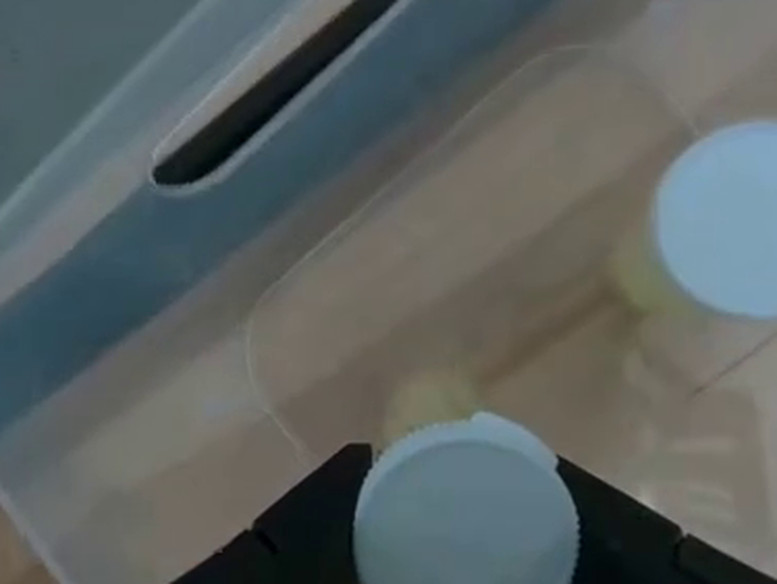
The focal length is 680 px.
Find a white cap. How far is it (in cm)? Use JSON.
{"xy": [464, 545], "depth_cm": 7.5}
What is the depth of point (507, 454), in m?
0.075
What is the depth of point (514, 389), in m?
0.152
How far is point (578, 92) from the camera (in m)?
0.143
